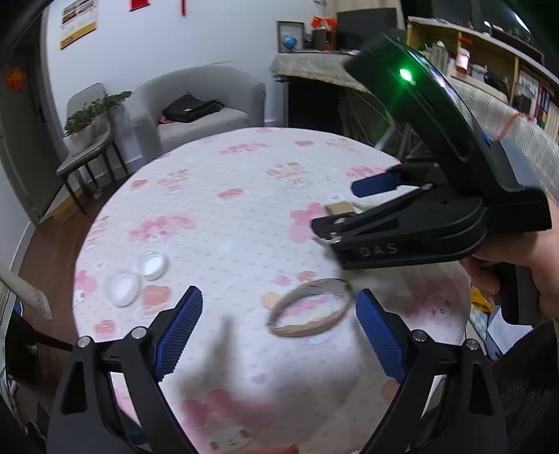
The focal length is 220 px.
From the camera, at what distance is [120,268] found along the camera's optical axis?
0.172 metres

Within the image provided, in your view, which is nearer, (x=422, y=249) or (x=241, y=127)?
(x=422, y=249)

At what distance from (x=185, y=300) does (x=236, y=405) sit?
0.077 m

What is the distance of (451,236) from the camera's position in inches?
2.43

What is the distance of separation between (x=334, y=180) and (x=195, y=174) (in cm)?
19.0

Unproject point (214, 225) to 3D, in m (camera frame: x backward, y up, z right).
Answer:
(-0.211, 0.007, -0.064)

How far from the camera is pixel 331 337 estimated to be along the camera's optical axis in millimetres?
132

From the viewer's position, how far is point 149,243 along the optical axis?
196mm

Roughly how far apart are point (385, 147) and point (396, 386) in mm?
1255

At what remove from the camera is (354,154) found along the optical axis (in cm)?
31.3

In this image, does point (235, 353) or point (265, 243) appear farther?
point (265, 243)

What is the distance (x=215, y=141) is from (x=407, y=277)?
1.212 feet

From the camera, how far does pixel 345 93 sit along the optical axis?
4.445 ft

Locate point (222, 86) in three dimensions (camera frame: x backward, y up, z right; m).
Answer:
(-1.041, 0.868, -0.331)

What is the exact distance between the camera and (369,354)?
0.121m

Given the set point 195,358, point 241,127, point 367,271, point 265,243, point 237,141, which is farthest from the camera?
point 241,127

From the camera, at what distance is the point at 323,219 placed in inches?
6.40
